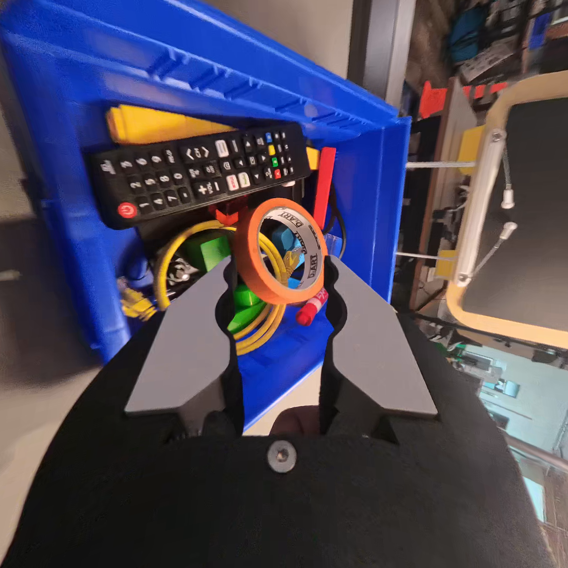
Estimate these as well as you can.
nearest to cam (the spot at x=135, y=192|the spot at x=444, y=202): The spot at x=135, y=192
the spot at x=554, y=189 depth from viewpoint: 0.33 m
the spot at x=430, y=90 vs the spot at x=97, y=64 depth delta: 2.59 m
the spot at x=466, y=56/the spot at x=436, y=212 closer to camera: The spot at x=436, y=212
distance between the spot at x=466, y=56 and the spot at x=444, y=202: 2.95 m
